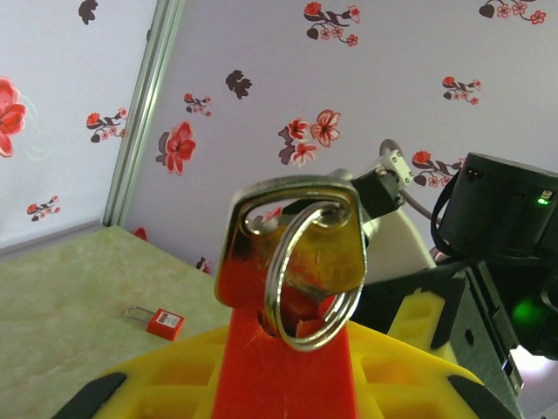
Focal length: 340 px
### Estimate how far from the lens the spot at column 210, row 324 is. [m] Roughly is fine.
0.60 m

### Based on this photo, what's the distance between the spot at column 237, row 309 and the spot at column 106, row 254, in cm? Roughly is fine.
68 cm

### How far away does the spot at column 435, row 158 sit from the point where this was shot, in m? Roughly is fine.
0.63 m

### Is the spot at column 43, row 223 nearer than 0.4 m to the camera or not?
No

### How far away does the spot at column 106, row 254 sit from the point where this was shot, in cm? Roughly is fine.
66 cm

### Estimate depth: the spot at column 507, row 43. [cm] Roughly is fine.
57 cm

